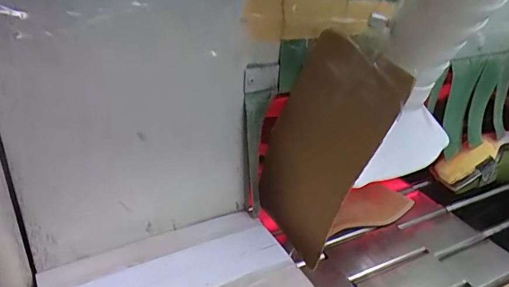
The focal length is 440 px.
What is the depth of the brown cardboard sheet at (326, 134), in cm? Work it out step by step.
Edges: (379, 54), (282, 233)
Real span: about 21.8 cm
Apparent span = sqrt((379 - 282)^2 + (233 - 54)^2) = 204 px
Distance = focal length * real span / apparent span = 440 * 21.8 / 204 = 47.0 cm
